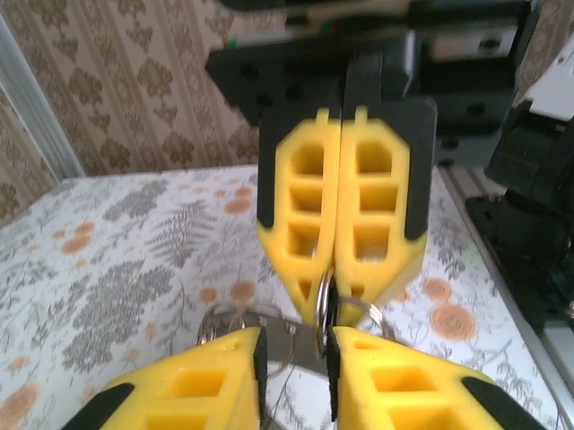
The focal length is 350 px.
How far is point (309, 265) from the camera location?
105 millimetres

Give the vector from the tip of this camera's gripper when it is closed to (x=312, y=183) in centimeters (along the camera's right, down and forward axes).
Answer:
(0.5, -4.4, 1.2)

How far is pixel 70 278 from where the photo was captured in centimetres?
44.0

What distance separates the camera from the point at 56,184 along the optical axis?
72.2 cm

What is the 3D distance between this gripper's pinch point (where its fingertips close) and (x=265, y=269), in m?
0.316

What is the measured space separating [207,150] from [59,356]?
0.450 meters

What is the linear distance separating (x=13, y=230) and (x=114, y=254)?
0.229 m

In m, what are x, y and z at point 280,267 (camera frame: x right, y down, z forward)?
(-0.003, 0.016, 0.108)

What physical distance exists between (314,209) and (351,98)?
36 mm

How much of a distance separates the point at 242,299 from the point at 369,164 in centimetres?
29.4

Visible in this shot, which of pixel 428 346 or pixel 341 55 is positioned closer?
pixel 341 55

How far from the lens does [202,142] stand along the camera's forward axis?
2.260ft

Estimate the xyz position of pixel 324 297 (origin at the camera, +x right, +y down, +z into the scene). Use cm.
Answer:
(1.0, 2.4, 10.1)

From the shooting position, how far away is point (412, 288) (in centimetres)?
35.5

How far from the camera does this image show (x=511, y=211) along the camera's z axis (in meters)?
0.342

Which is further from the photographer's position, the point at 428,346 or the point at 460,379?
the point at 428,346

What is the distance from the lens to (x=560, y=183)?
27.6 cm

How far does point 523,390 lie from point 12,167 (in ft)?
2.676

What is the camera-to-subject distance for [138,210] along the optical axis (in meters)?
0.561

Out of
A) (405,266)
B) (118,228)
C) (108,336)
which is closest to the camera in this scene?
(405,266)

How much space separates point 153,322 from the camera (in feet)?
1.191

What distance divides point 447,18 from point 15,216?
76.8 cm

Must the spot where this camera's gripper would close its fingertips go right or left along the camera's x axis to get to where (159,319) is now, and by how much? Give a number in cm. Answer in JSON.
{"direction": "left", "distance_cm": 13.9}

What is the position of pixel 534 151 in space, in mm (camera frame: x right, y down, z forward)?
(203, -53, 288)

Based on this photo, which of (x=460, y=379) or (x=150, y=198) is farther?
(x=150, y=198)

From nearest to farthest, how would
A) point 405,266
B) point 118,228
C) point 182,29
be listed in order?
1. point 405,266
2. point 118,228
3. point 182,29

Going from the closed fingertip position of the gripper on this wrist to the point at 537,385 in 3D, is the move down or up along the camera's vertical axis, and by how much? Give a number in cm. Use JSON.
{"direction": "down", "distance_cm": 9.4}
